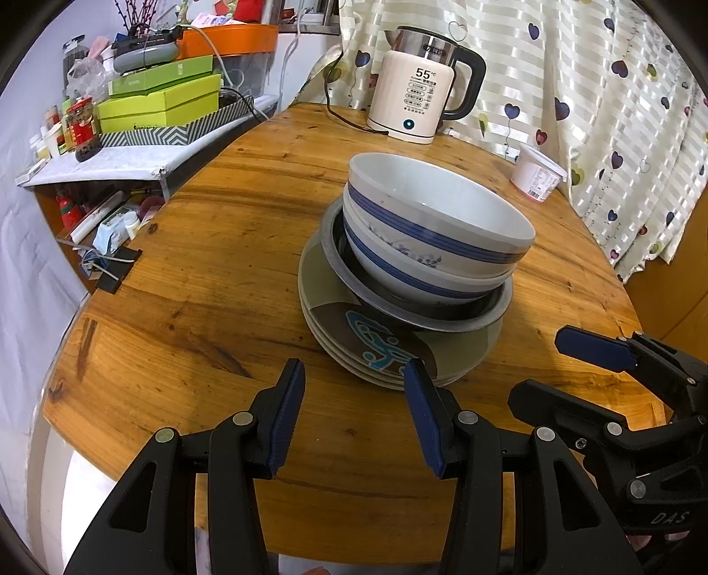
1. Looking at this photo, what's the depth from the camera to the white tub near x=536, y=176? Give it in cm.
about 39.9 cm
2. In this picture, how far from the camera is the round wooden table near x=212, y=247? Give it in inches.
about 8.3 in
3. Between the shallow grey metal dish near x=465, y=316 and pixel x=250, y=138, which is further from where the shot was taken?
pixel x=250, y=138
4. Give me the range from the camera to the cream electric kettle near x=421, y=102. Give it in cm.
about 39.3 cm
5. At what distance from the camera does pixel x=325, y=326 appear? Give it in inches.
about 5.9 in
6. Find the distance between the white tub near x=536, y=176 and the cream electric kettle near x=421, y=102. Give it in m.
about 0.261 m
